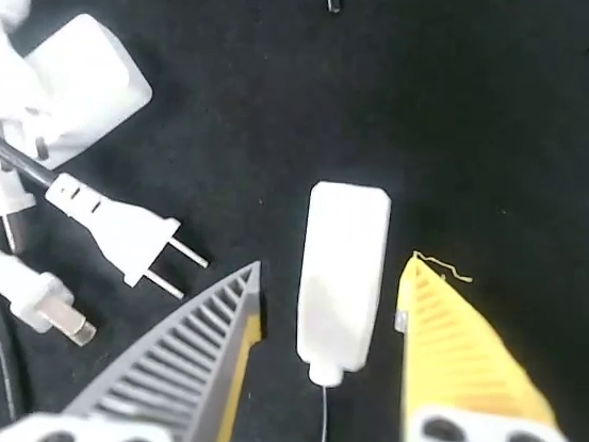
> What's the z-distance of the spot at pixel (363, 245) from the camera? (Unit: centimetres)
13.3 cm
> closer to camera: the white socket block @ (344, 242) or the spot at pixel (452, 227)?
The white socket block @ (344, 242)
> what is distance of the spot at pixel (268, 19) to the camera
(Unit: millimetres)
170 mm
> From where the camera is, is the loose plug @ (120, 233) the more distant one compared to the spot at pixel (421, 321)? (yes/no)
Yes
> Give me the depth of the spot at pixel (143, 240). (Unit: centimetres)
14.7 cm
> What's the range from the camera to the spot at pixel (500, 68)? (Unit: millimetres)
163 mm
